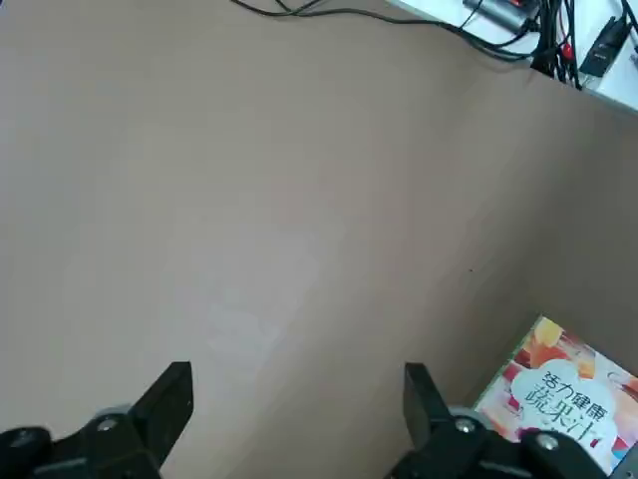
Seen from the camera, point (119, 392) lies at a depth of 616 mm.
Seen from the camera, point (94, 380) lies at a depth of 624 mm.
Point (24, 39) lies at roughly 702 mm from the camera.
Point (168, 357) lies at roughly 607 mm from the camera.
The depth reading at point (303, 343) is 576 mm.
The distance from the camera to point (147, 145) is 644 mm.
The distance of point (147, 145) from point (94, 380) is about 396 mm.
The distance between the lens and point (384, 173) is 577 mm.
